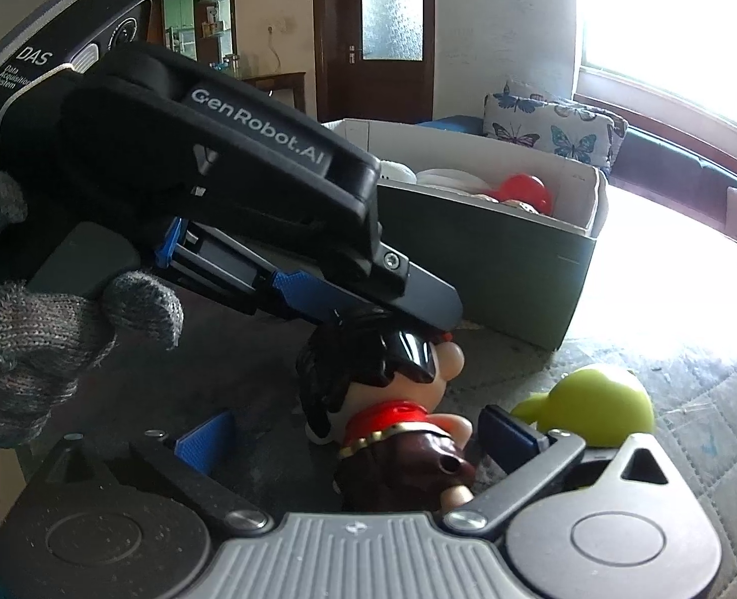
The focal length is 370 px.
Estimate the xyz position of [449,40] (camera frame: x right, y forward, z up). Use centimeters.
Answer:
(45.4, 166.9, 143.4)

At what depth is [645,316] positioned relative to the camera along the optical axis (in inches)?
8.59

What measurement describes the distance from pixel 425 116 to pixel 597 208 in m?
2.096

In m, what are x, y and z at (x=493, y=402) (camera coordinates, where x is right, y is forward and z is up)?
(0.059, 0.165, -0.048)

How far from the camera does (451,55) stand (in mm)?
1715

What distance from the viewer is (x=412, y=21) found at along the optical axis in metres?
1.981

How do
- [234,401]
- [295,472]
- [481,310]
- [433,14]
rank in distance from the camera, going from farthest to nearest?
[433,14]
[481,310]
[234,401]
[295,472]

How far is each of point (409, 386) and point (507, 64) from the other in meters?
2.075

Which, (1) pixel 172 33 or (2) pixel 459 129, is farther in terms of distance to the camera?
(1) pixel 172 33

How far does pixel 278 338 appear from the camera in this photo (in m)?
0.200

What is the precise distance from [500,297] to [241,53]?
309.4cm

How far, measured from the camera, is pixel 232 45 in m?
2.352

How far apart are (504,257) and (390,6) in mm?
2674

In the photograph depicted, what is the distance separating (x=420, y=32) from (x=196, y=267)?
8.468 ft

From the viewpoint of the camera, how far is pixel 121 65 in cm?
6.2

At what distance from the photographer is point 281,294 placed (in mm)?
157

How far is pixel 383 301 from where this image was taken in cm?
11.9

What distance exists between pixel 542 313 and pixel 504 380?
0.134ft

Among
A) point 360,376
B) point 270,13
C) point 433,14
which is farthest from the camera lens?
point 270,13

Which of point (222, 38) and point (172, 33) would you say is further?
point (172, 33)

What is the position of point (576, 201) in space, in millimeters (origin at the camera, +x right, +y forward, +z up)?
(189, 297, 91)

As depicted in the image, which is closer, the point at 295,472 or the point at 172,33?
the point at 295,472

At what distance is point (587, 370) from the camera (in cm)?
12.7
